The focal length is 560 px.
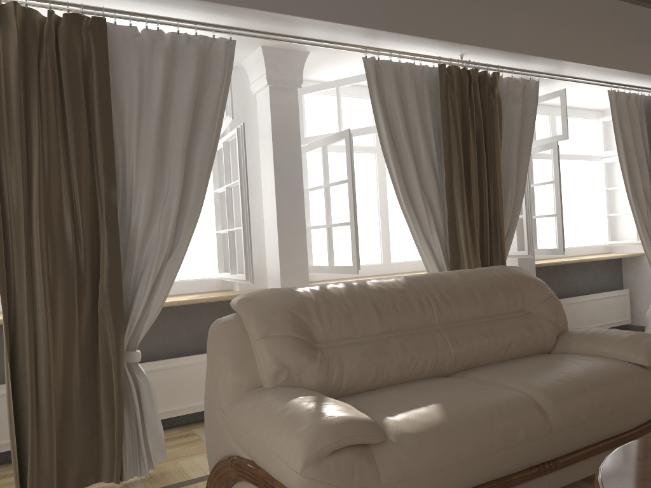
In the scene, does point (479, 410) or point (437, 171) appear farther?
point (437, 171)

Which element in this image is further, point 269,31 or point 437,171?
point 437,171

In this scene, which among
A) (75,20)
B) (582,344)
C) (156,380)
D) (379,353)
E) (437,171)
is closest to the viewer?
(379,353)

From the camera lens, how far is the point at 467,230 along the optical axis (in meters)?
3.60

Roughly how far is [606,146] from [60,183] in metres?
5.40

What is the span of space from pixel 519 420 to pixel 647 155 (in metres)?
3.78

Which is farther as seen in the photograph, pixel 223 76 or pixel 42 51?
pixel 223 76

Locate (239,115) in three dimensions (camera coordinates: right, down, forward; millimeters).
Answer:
(-578, -860, 3785)

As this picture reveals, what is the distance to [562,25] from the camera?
161 inches

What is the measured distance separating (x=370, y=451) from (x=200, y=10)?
2267 mm

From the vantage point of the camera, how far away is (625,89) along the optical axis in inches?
186

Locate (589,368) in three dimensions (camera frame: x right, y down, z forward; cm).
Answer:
(114, 54, 245)

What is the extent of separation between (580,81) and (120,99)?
350 centimetres

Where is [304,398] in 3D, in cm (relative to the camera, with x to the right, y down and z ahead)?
(-7, 52, 191)

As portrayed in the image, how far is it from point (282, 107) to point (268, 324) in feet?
5.70

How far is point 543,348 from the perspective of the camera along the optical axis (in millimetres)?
2889

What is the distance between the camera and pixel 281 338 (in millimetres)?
2230

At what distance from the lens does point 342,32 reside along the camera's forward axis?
326 cm

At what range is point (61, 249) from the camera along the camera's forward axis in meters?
2.50

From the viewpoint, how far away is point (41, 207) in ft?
8.02

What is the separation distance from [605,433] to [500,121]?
2293mm

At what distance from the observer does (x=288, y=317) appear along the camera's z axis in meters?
2.31

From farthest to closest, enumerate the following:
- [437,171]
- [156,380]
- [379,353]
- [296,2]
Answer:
[437,171]
[156,380]
[296,2]
[379,353]
